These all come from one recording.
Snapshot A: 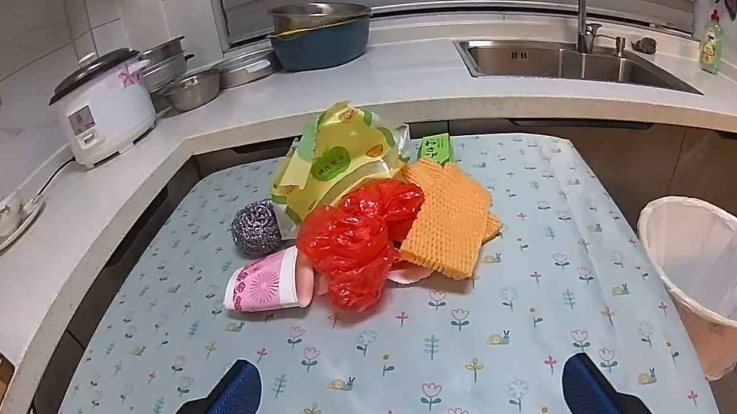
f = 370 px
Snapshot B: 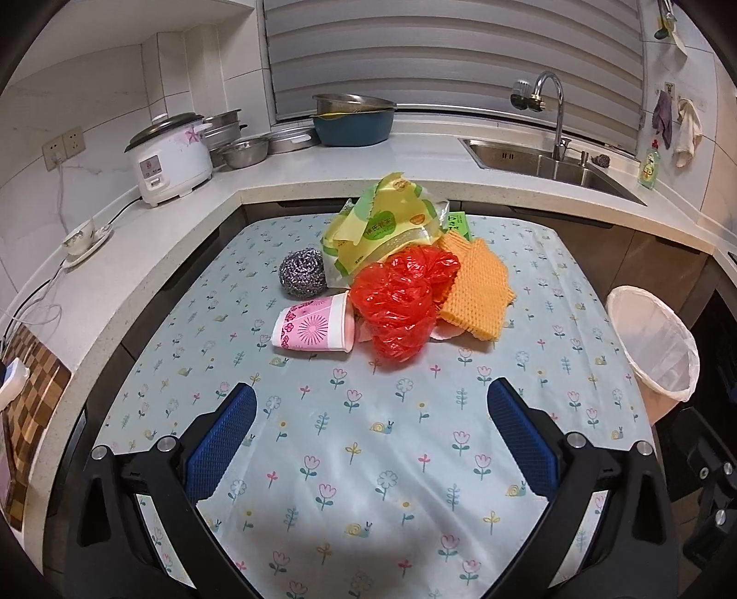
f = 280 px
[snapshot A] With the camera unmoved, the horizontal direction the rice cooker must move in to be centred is right.
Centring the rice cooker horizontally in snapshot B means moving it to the right.
